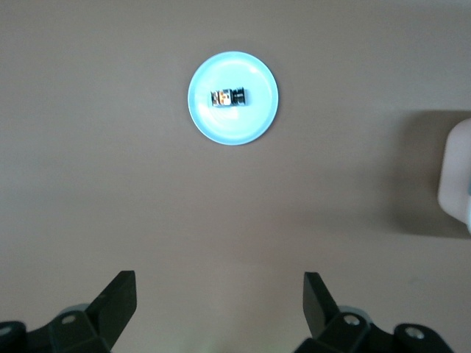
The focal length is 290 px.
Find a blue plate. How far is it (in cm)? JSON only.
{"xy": [229, 70], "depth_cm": 58.2}
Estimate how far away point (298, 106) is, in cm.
58.7
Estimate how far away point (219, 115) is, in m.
0.600
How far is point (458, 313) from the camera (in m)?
0.617
